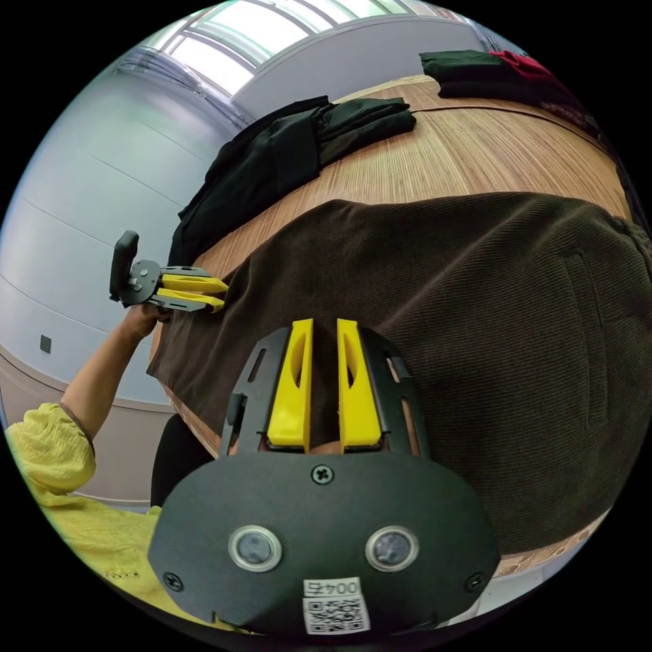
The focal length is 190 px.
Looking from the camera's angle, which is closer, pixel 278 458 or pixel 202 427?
pixel 278 458

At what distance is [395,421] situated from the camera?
66 mm

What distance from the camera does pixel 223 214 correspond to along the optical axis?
17.18 inches

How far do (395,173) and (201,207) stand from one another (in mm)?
599

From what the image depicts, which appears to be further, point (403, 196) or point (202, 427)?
point (202, 427)

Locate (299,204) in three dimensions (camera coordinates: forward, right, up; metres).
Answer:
(0.323, -0.055, 0.251)

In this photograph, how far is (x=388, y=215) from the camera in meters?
0.14

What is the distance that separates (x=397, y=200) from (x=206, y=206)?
580mm

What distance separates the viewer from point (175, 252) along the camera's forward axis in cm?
59.8

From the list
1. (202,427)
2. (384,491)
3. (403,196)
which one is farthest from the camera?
(202,427)

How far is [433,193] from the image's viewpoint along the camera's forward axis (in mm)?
176

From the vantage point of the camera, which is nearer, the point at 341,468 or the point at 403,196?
the point at 341,468

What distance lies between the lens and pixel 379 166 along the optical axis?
0.787 feet

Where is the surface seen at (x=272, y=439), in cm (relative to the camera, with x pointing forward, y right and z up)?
(6.0, -2.0, -3.9)

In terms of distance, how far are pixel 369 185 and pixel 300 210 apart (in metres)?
0.14

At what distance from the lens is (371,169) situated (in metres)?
0.25

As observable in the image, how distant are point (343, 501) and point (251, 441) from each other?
0.124 ft

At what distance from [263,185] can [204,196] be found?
0.30 meters

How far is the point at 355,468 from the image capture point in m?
0.05

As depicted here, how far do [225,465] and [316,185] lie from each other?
0.43 meters

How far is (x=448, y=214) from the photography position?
0.12m

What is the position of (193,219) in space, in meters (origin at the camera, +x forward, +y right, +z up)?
(0.487, -0.461, 0.386)

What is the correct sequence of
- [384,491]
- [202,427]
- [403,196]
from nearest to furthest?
[384,491] < [403,196] < [202,427]
